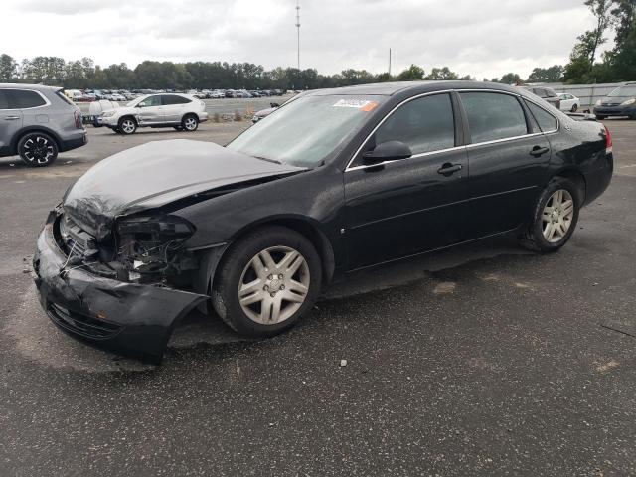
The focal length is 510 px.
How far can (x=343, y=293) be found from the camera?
4012 millimetres

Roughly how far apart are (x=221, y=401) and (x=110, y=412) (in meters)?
0.53

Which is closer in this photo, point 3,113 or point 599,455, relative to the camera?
point 599,455

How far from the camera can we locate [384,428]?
7.81 ft

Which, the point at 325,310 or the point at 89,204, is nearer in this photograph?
the point at 89,204

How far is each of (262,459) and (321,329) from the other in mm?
1276

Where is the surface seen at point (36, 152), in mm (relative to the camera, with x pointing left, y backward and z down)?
(5927, -10766, -1808)

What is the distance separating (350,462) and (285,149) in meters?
2.30

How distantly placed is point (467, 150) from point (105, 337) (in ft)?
9.57

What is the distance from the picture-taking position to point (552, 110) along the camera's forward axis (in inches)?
190

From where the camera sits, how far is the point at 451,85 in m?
4.14

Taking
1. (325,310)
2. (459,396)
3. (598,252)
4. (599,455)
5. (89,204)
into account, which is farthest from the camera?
(598,252)

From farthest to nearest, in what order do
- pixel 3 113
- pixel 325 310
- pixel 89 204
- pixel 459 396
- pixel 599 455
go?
pixel 3 113 > pixel 325 310 > pixel 89 204 > pixel 459 396 > pixel 599 455

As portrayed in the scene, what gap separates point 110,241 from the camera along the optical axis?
291 cm

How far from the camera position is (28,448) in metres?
2.25

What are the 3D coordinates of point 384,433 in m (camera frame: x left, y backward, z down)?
(-0.30, -2.35, 0.90)

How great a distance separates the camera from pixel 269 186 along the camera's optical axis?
3.14 meters

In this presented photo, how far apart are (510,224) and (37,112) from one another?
9.85 m

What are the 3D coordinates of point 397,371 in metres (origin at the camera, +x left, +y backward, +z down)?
(-0.45, -2.87, 0.74)

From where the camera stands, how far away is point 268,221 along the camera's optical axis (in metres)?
3.10

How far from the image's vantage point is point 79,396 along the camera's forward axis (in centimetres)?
264

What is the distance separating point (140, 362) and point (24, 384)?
598 millimetres

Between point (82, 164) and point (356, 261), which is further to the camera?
point (82, 164)
